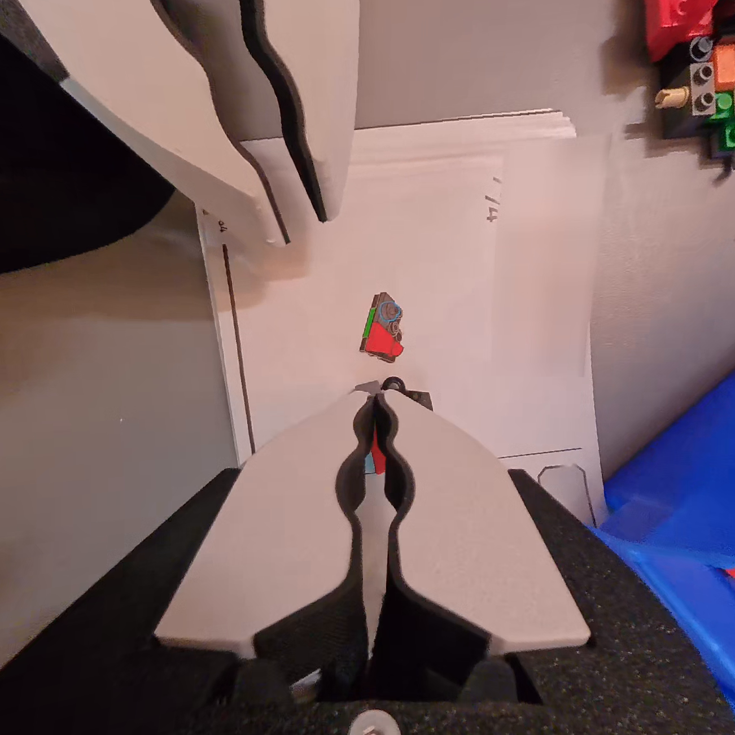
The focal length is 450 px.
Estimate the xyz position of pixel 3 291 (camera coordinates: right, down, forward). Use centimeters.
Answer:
(-12.1, -2.3, 16.1)

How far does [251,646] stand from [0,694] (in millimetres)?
159

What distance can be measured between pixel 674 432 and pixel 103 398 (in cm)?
19.8

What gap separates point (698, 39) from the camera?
6.16 inches

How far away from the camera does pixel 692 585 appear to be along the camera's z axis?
10.9 cm

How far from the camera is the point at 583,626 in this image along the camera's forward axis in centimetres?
6.0

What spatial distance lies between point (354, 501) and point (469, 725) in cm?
5.8

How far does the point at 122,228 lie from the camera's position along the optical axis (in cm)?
16.0

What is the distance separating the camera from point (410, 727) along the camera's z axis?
4.6cm

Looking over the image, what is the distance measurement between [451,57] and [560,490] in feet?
0.51

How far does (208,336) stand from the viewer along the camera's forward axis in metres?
0.16

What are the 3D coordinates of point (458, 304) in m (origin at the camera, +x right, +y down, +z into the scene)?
(0.032, -0.021, 0.163)

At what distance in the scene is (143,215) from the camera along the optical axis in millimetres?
161

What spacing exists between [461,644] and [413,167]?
15.0 cm

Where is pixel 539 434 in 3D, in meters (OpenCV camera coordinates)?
(0.063, 0.025, 0.160)

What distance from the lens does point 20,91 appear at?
148 mm

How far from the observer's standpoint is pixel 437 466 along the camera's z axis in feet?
0.30
